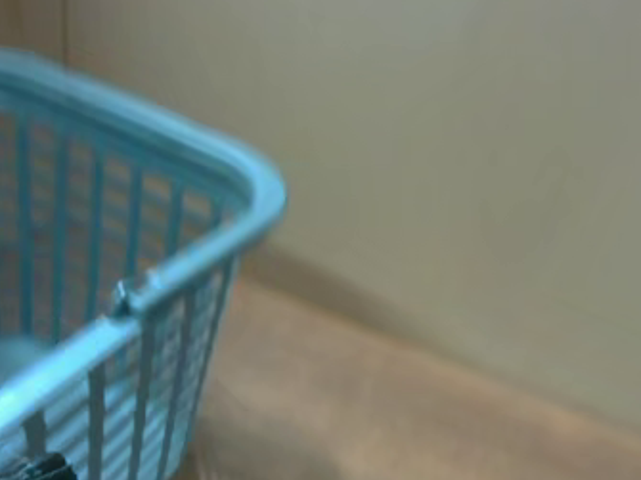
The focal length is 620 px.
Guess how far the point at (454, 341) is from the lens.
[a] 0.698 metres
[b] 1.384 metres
a
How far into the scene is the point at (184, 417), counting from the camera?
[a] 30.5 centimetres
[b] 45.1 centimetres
b
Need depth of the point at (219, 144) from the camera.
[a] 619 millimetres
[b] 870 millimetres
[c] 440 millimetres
c
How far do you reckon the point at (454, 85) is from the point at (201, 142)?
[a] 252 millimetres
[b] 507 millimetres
a
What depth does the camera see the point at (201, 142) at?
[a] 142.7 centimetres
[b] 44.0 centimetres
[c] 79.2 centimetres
b
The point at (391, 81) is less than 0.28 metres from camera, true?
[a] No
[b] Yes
a
